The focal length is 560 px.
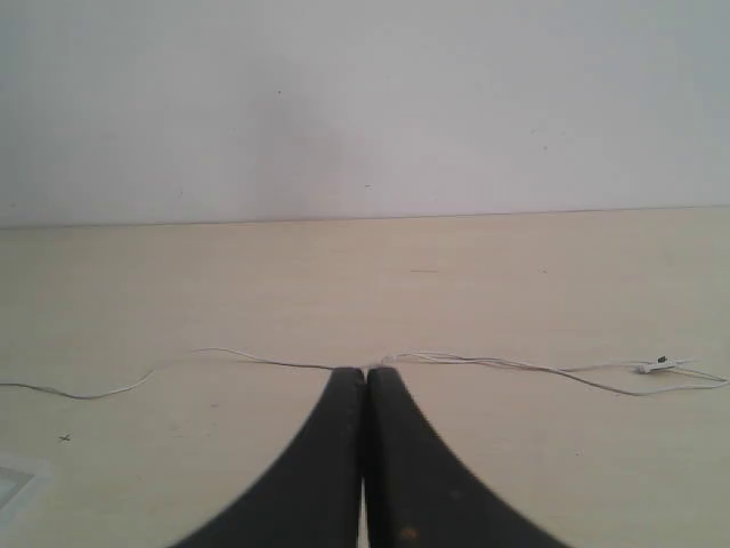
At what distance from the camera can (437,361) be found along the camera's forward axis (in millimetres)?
448

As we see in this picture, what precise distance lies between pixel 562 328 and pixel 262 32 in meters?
0.446

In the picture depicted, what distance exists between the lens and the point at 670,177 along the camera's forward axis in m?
0.635

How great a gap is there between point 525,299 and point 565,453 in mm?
179

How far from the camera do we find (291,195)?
72.0cm

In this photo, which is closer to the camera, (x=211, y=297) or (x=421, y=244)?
(x=211, y=297)

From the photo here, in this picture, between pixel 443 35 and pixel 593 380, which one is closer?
pixel 593 380

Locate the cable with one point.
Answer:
[501,363]

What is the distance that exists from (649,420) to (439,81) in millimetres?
404

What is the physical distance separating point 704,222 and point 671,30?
0.672 ft

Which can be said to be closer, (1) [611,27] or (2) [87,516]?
(2) [87,516]

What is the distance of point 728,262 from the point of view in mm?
538

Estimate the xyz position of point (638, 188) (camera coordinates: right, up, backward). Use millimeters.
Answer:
(314, 72, -646)

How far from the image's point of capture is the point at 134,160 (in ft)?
2.406

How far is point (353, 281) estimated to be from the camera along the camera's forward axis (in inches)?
22.73

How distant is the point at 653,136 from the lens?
2.021 ft

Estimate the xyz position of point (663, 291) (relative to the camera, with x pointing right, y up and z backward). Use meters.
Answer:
(0.267, -0.035, -0.504)

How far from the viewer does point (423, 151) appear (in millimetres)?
665
